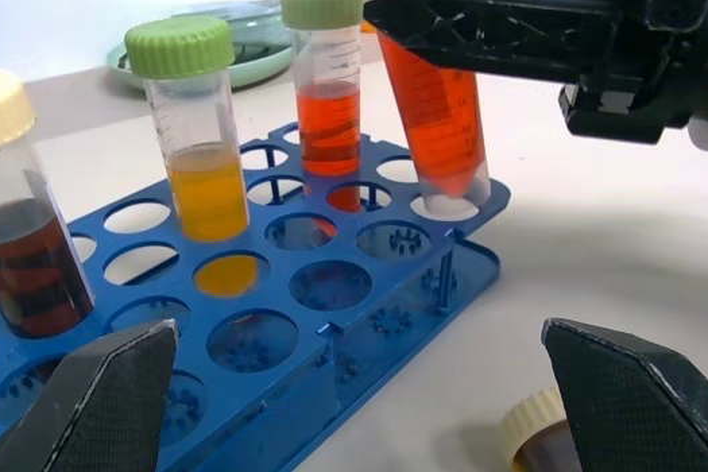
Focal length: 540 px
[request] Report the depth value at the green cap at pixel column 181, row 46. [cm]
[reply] Around 16.9 centimeters
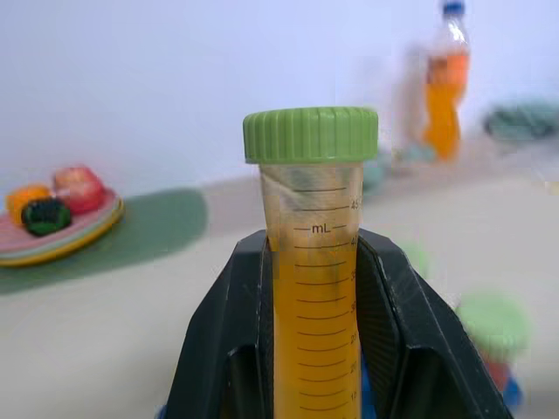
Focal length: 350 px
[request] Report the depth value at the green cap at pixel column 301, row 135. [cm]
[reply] Around 7.8 centimeters
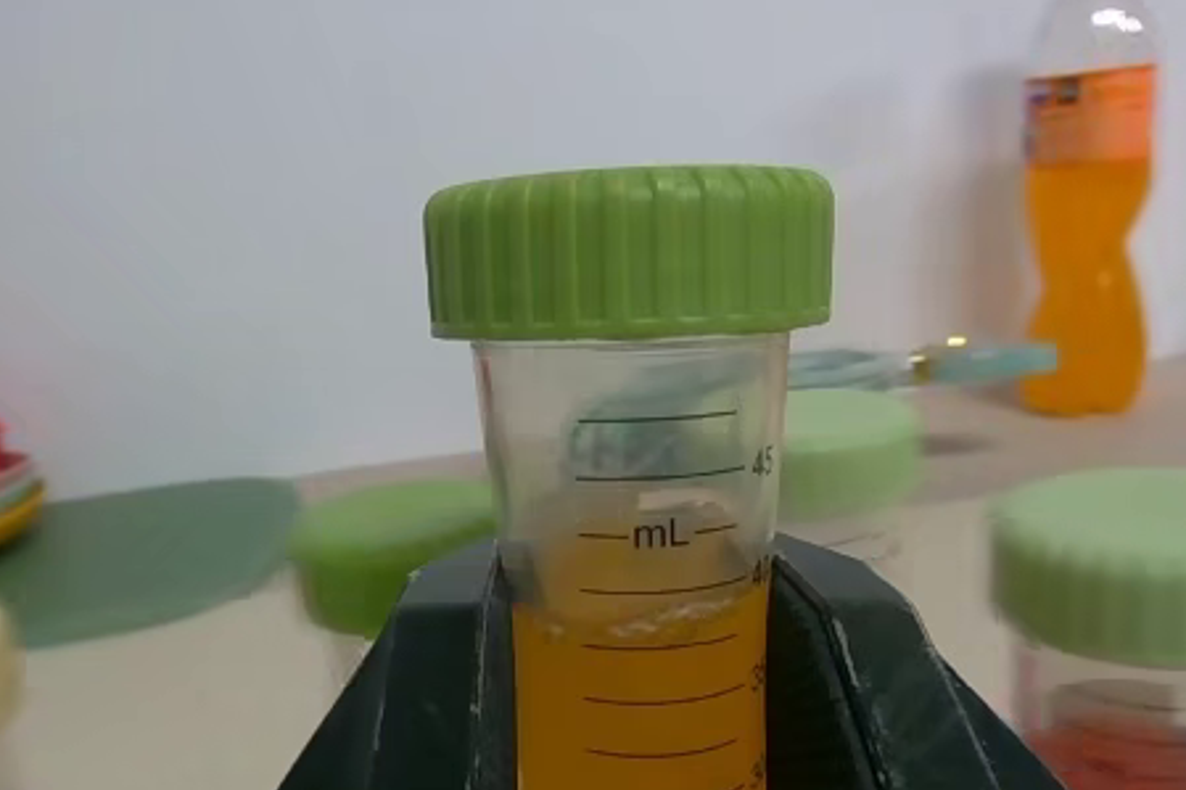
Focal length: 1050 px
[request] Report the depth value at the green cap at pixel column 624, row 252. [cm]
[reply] Around 7.8 centimeters
